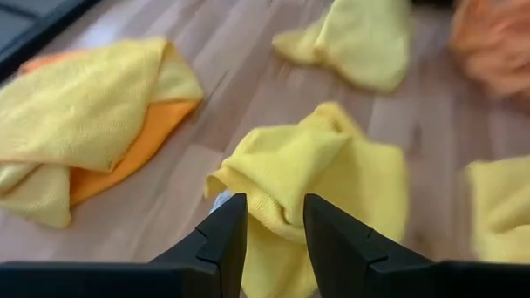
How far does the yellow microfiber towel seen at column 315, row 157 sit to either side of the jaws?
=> 38 millimetres to the right.
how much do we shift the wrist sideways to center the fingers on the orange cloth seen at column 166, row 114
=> 97 millimetres to the left.
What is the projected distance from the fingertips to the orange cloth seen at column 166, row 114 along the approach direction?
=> About 184 millimetres.
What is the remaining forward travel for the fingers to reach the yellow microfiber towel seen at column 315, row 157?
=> About 107 millimetres.
